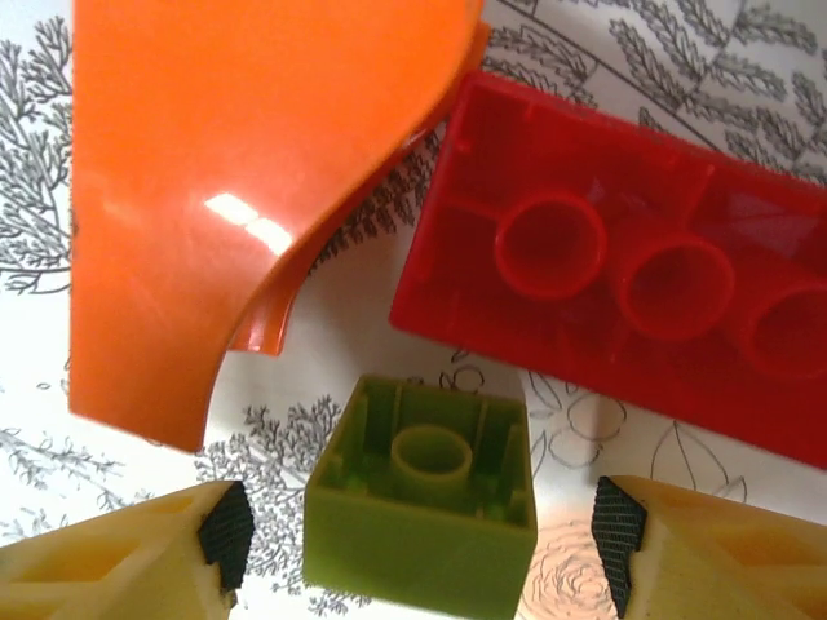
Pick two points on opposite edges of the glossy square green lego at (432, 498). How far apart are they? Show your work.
True size: about 3.1 cm
Opposite edges: (312, 478), (535, 516)
Size in pixels = sqrt((535 - 312)^2 + (516 - 478)^2) = 226 px
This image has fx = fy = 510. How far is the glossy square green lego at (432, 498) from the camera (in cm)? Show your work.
Distance from the camera = focal length * true size / size in pixels = 510 * 3.1 / 226 = 7.0 cm
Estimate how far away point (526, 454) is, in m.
0.080
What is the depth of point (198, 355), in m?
0.061
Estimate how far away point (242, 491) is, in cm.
9.0
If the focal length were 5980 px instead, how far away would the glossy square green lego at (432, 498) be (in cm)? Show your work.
Distance from the camera = focal length * true size / size in pixels = 5980 * 3.1 / 226 = 82.0 cm
